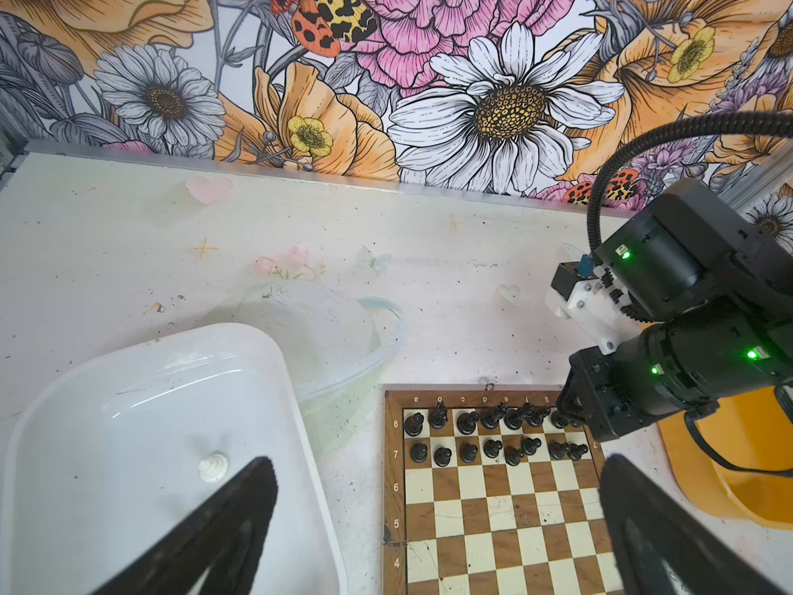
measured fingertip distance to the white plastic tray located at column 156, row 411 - 31.8 cm.
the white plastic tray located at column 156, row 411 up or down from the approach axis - Down.
